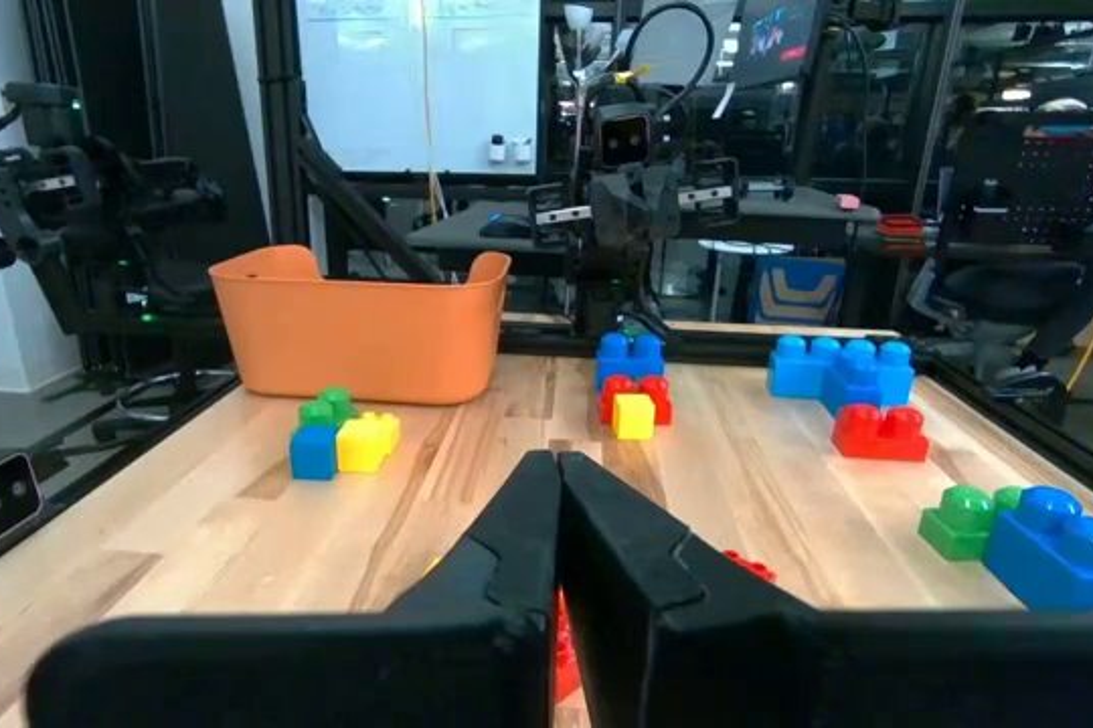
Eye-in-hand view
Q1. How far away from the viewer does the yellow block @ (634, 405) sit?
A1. 0.559 m

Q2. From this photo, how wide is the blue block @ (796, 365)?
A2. 0.051 m

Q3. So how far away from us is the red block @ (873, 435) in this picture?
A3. 0.527 m

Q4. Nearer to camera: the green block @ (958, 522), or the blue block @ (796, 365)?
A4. The green block

